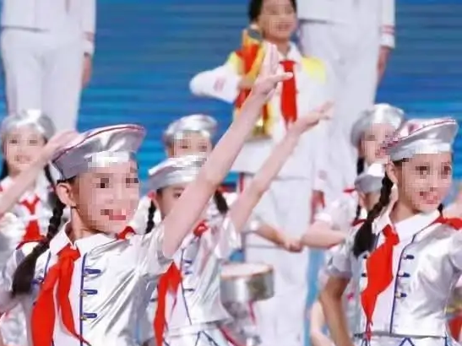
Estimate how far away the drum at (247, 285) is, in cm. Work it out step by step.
Endpoints: (220, 283), (274, 283)
Physical size: about 20.4 cm
Size in pixels = 274 - 220 = 54 px
Focal length: about 4050 px
Distance = focal length * physical size / size in pixels = 4050 * 20.4 / 54 = 1530.0 cm
